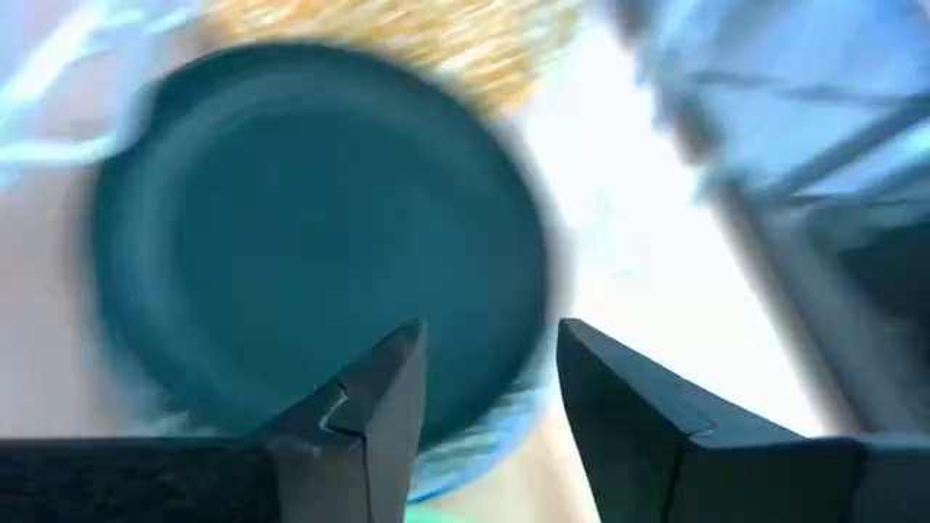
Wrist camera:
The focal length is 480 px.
So is the dark teal plate @ (x=314, y=215) left of the fingers, or right of them?
A: right
B: left

B

How far does the hand have to reach forward to get level with the dark teal plate @ (x=314, y=215)?
A: 5.2cm
B: 11.2cm

B

